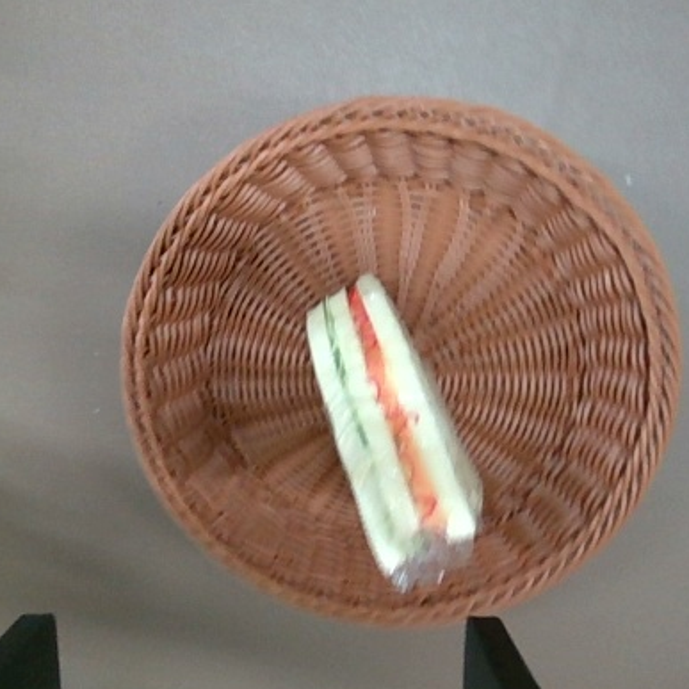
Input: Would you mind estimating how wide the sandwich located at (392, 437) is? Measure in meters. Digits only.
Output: 0.058
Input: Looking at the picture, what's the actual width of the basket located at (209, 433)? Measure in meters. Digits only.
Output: 0.288
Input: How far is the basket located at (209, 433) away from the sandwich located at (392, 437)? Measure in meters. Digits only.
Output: 0.135
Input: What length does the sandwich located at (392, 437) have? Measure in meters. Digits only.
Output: 0.154
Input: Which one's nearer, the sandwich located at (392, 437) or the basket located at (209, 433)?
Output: sandwich
